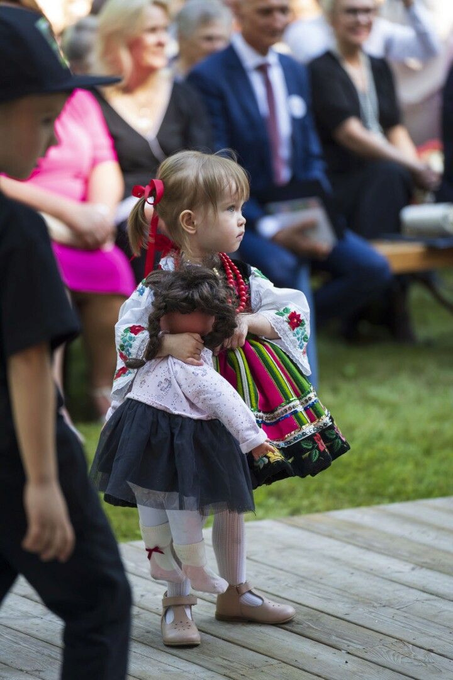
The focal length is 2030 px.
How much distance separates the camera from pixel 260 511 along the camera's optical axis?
732 cm

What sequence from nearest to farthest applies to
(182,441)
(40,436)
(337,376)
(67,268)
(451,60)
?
1. (40,436)
2. (182,441)
3. (67,268)
4. (337,376)
5. (451,60)

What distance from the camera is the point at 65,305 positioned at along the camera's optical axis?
3.18 meters

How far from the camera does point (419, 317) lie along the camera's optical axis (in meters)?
15.4

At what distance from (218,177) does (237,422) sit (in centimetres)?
65

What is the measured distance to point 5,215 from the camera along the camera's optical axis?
10.2 feet

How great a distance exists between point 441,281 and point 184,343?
1245cm

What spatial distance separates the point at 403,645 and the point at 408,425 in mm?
4921

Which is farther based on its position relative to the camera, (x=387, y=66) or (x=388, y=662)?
(x=387, y=66)

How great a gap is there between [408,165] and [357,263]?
1.82 m

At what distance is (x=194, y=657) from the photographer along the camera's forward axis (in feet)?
15.4

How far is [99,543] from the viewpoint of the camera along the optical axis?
3379mm

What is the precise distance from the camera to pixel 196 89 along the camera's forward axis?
10734mm

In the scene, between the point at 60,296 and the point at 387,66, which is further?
the point at 387,66

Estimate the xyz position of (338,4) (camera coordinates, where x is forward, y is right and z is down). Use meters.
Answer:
(12.29, 0.68, -2.03)

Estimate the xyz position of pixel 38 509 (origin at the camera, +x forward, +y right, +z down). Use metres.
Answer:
(3.12, -0.29, 0.26)

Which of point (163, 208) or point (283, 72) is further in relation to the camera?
point (283, 72)

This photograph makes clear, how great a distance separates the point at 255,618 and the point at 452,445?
401cm

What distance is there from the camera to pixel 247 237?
1036cm

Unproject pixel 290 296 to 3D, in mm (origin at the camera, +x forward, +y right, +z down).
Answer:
(5043, 160, -107)

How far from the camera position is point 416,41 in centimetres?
1470

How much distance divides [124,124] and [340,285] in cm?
189

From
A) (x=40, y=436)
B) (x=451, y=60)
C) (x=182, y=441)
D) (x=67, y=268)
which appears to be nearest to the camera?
(x=40, y=436)
